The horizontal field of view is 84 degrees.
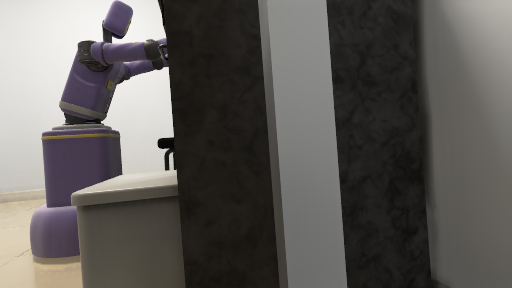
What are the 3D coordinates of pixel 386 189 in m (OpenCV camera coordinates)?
(0.248, 0.086, 0.541)

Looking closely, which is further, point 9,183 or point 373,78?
point 9,183

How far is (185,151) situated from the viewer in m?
0.469

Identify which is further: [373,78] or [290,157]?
[373,78]

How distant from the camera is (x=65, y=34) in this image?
9.570 feet

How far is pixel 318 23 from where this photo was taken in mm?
232

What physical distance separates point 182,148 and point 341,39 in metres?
0.348

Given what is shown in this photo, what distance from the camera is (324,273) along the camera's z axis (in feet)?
0.758

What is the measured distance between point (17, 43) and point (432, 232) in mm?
3730

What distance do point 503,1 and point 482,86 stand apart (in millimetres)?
122

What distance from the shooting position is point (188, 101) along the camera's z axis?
0.471 metres

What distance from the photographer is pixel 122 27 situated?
1.313m

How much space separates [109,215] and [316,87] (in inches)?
17.57

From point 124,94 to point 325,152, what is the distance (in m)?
3.189

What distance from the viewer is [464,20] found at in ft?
1.557

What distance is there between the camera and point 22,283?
3.072ft

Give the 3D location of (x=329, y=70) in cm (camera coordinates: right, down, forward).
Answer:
(6.0, -6.0, 23.3)

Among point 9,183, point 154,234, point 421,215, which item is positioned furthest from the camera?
point 9,183

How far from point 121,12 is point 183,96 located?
1.110m

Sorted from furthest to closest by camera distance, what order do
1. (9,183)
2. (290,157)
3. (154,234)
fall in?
(9,183), (154,234), (290,157)

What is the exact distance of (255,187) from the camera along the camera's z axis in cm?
49.2

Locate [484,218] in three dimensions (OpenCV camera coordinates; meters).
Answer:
(0.374, 0.122, 0.466)

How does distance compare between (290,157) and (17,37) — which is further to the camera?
(17,37)
